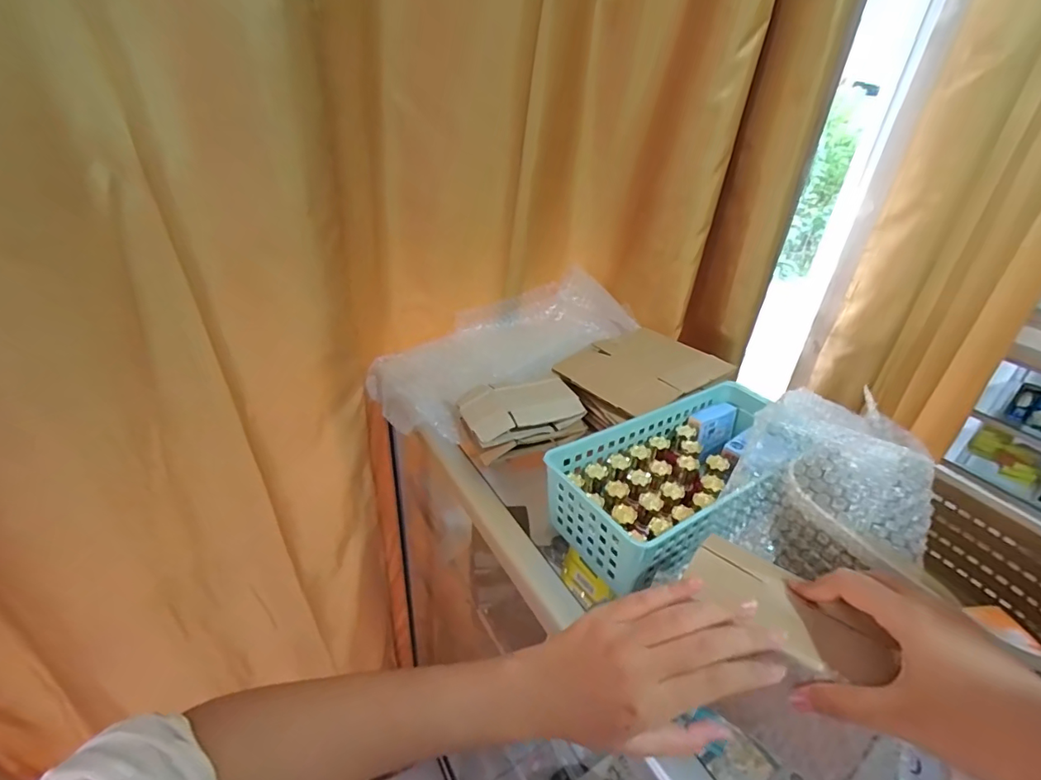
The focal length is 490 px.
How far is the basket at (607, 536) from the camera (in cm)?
51.4
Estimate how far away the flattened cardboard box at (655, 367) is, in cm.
66.3
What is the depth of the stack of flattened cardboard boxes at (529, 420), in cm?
62.0
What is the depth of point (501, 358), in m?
0.68
